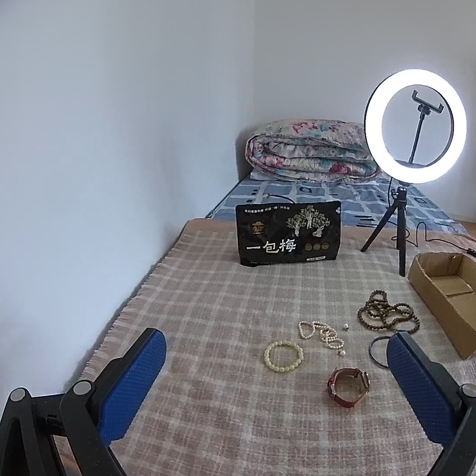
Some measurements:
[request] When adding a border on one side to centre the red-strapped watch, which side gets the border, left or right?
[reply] right
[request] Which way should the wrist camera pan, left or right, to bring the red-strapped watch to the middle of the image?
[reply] right
